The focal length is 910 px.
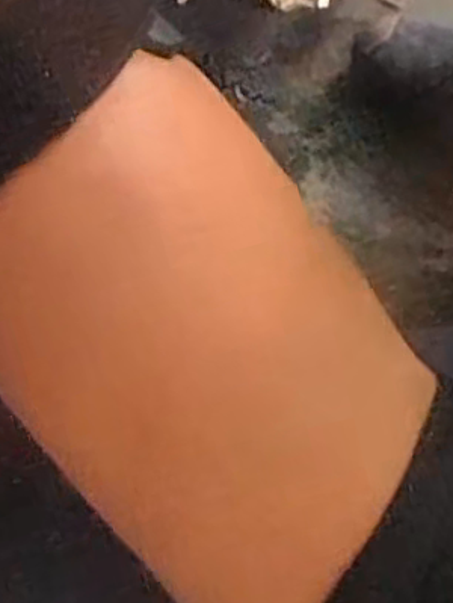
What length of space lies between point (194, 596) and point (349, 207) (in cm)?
58.8

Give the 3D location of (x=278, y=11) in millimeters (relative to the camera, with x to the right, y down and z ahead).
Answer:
(40, -228, 731)

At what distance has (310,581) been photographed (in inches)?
5.73

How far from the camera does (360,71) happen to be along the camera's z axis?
0.731 m

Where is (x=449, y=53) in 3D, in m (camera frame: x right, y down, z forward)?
(0.172, -0.192, 0.731)

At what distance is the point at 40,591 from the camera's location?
618 millimetres

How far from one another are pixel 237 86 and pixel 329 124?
0.256 ft

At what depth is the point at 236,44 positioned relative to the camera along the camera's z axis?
0.725 m

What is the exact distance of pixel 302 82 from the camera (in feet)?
2.383

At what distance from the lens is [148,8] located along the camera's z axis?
71.7 centimetres

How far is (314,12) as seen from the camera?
28.80 inches

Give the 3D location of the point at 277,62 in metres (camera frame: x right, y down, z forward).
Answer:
(0.039, -0.187, 0.727)

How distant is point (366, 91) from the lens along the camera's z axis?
2.398 ft

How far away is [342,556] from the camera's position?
146 mm
